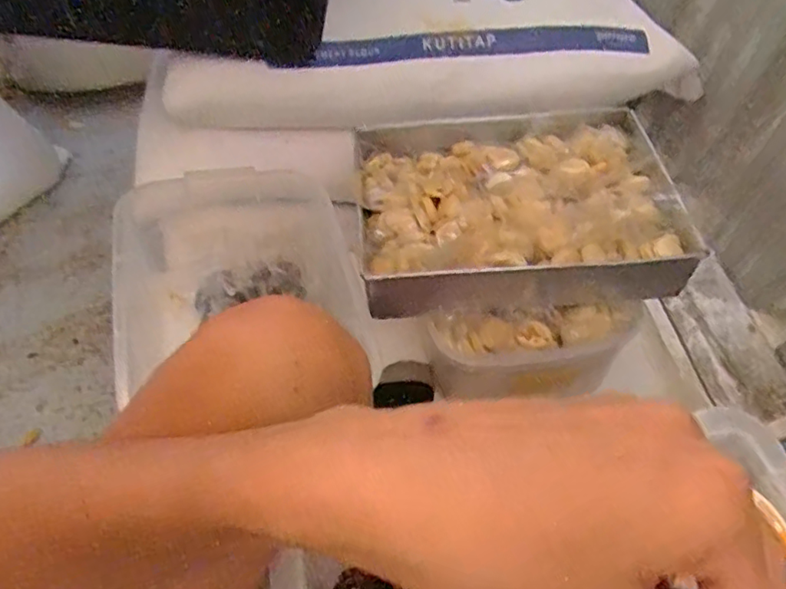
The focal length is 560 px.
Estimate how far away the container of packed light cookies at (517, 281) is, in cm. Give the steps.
Edges: (360, 276), (709, 251)
Physical span ≈ 37.5 cm
Apparent span = √((709 - 360)² + (276 - 251)²) = 350 px
Depth = focal length × physical span / apparent span = 560 × 37.5 / 350 = 60.0 cm
